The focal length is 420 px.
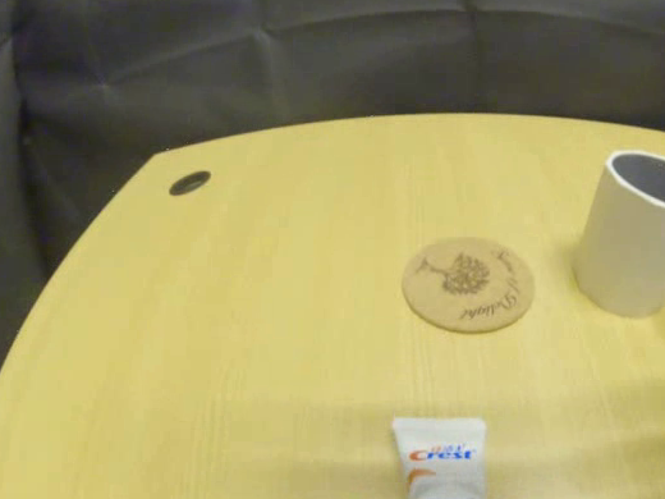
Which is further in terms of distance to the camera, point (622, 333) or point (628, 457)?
point (622, 333)

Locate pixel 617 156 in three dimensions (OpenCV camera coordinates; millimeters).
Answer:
(171, -78, 206)

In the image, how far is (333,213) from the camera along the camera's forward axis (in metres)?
0.359

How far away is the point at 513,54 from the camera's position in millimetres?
559

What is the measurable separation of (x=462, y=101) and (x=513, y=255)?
48.1 cm

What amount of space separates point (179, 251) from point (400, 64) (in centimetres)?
50.6

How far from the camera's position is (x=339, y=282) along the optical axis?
28.5 centimetres

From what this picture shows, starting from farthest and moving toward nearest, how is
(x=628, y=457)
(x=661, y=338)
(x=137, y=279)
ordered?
(x=137, y=279) > (x=661, y=338) > (x=628, y=457)

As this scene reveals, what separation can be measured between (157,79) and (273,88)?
0.805ft

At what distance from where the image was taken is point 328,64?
647mm

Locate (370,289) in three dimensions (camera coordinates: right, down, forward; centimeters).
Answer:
(2.5, 3.1, 27.3)

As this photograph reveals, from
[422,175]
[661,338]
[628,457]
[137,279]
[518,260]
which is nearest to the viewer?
[628,457]

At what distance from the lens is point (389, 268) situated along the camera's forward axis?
0.288 m

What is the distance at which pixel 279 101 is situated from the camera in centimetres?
70.5

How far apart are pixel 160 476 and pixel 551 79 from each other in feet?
2.508

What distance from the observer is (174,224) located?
400mm

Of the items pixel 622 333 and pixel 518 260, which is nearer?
pixel 622 333

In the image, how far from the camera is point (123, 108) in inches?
28.77

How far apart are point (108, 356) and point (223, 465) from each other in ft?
0.478

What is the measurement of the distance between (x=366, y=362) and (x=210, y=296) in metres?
0.139

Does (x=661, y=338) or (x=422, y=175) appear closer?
(x=661, y=338)

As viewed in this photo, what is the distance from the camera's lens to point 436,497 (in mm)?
140

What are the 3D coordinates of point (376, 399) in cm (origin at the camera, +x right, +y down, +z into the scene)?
(2.2, 9.1, 20.3)
